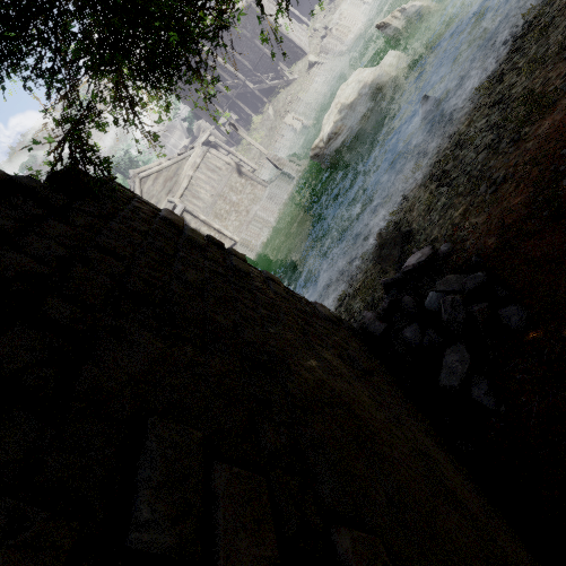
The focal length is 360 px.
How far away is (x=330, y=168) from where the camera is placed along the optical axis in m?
21.6

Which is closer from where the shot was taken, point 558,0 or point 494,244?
point 494,244

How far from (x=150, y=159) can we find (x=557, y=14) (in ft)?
151

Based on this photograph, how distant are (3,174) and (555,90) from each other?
9.25m

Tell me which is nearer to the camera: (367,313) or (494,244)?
(494,244)

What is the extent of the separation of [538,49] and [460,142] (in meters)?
2.51

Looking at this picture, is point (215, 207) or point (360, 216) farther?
point (215, 207)

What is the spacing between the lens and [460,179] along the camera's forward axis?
9018 millimetres

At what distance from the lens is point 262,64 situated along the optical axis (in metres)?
36.5

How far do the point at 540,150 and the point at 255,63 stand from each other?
36.5 meters

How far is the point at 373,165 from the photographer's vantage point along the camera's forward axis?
16739mm

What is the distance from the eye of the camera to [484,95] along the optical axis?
34.1ft

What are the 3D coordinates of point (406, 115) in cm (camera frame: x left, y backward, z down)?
(-549, -1636, -749)

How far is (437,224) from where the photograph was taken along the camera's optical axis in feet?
29.1

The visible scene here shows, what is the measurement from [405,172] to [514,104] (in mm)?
4588

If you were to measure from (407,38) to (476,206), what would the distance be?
1786 centimetres

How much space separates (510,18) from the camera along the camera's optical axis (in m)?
11.8

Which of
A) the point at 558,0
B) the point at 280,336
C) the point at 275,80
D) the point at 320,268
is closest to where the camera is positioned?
the point at 280,336

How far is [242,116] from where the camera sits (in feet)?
137

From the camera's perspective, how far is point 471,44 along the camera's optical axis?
13931 mm

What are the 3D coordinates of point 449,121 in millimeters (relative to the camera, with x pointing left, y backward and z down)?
(-5285, -11701, -5159)

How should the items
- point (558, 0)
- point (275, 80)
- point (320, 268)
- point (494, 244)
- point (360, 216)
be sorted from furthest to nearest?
point (275, 80) → point (320, 268) → point (360, 216) → point (558, 0) → point (494, 244)

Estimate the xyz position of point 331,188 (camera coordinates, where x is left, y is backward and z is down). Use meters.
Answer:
(-2.67, -20.11, -5.26)
